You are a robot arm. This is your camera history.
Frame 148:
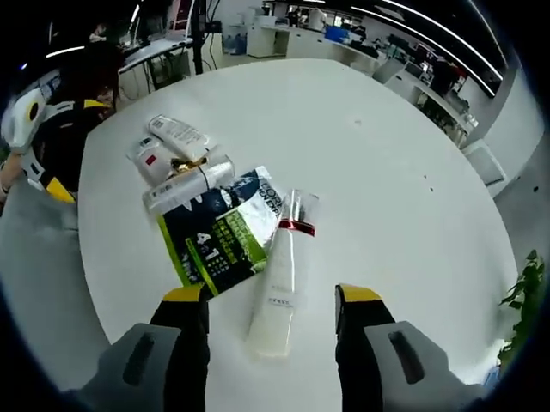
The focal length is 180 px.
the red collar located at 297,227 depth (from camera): 169 millimetres
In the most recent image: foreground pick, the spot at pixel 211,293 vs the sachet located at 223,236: the spot at pixel 211,293
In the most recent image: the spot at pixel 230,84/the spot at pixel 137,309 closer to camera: the spot at pixel 137,309
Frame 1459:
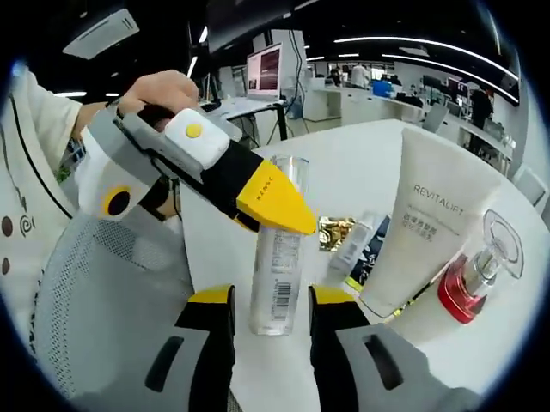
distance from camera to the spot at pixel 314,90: 2900 millimetres
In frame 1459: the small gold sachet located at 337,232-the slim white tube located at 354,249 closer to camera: the slim white tube
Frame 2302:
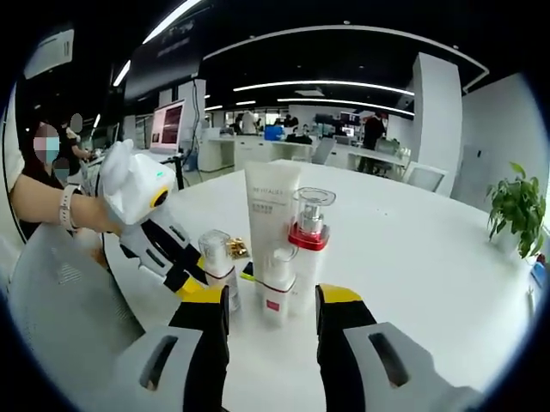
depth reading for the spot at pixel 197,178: 3254 millimetres
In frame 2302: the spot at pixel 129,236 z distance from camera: 144 millimetres
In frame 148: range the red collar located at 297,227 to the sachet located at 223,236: 81 millimetres
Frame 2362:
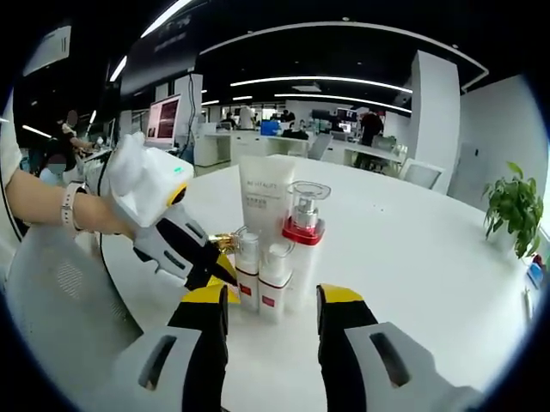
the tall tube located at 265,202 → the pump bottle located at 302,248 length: 57 millimetres
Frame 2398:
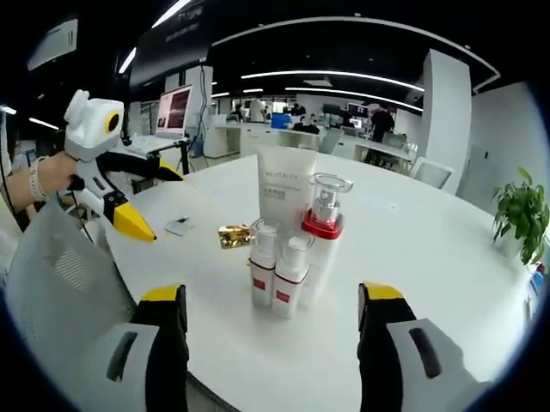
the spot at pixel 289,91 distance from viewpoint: 4621 millimetres
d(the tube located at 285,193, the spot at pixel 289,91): 5624 millimetres
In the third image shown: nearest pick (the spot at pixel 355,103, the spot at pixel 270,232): the spot at pixel 270,232
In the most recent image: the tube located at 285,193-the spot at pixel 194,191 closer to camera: the tube located at 285,193
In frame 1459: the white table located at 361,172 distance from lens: 387 millimetres
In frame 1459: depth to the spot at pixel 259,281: 102 millimetres
